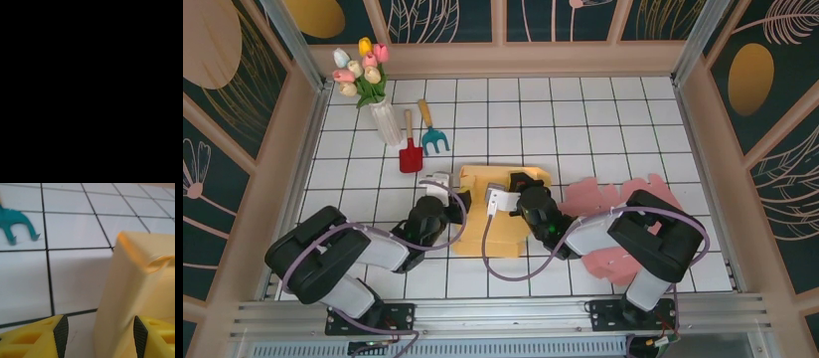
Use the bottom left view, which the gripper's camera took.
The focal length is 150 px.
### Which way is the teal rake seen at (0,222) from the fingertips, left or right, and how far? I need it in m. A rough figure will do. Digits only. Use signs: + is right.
-0.15

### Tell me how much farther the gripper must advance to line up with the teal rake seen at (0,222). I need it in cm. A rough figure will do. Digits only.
16

